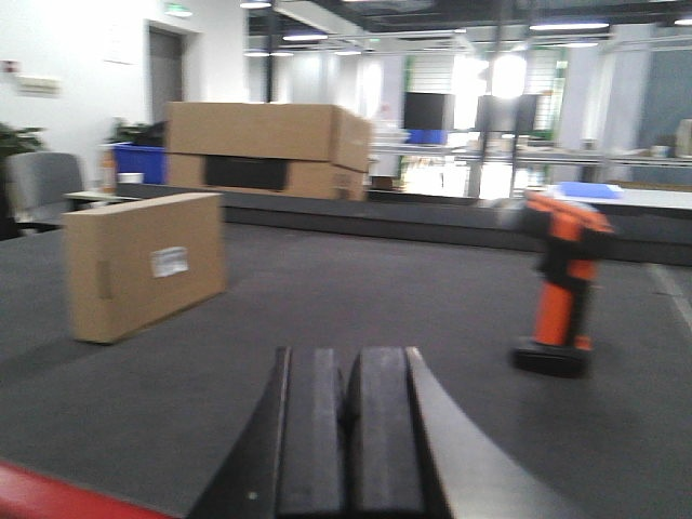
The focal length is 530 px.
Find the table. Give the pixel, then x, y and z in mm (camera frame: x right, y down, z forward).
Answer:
(378,287), at (50, 71, 857)

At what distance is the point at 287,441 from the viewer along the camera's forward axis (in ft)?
0.28

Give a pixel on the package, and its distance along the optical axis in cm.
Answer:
(146, 266), 65.7 cm

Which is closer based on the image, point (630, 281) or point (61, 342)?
point (61, 342)

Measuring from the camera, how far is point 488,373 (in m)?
0.57

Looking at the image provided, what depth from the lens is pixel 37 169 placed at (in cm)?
223.3

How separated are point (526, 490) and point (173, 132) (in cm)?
148.6

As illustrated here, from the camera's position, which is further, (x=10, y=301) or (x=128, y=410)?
(x=10, y=301)

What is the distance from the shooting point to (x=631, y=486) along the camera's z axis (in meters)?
0.40

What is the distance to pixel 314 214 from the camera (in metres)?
1.28

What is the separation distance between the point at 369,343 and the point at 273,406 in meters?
0.56

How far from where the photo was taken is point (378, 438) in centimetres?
8.3

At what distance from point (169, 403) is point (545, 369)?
38.5 centimetres

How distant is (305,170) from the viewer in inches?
51.10

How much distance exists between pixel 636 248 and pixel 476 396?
694mm

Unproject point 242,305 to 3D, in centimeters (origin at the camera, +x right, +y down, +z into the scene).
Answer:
(-14.9, 8.9, 75.9)

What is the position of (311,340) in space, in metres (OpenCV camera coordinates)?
(-0.043, 0.117, 0.647)

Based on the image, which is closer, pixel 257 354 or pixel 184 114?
pixel 257 354

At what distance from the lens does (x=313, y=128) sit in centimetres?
126.3
